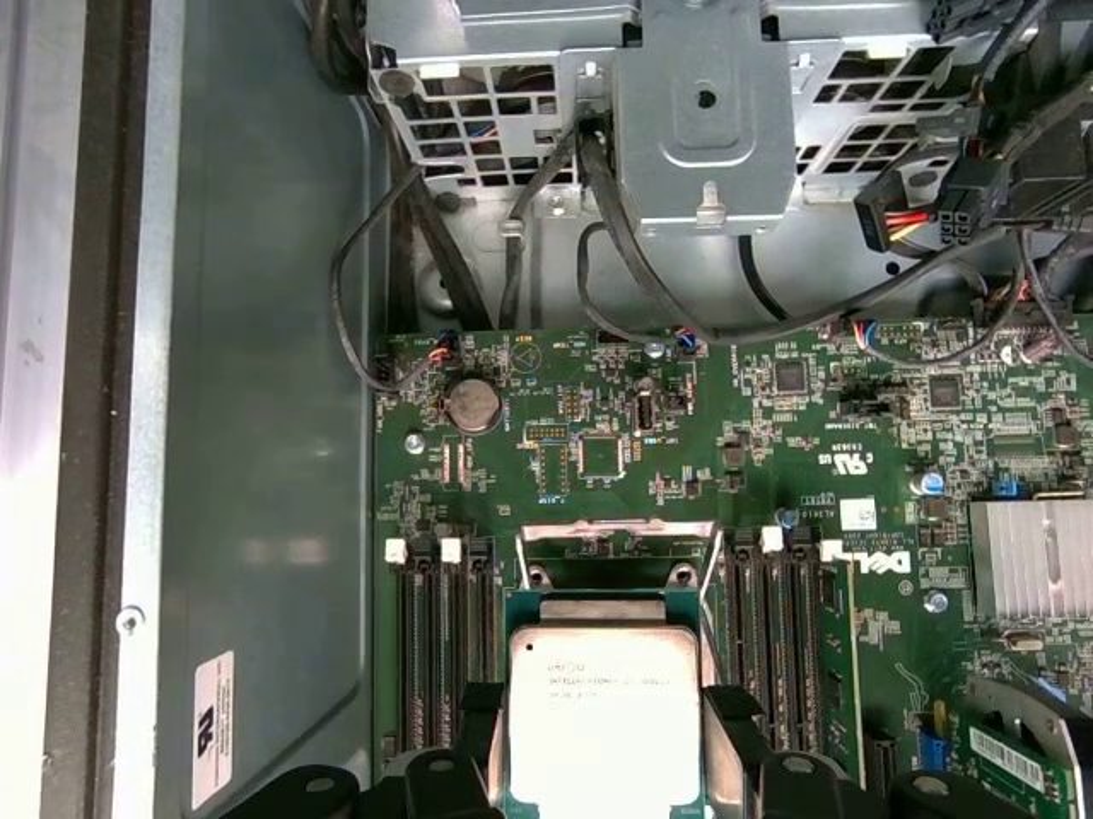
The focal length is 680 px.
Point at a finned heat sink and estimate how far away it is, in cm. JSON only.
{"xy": [1032, 562], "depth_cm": 23.8}
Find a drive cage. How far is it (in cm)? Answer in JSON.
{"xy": [709, 103], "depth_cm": 18.9}
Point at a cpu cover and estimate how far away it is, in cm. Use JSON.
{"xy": [607, 534], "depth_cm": 25.8}
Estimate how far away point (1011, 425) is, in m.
0.25
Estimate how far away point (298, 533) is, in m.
0.20
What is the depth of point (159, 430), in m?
0.12
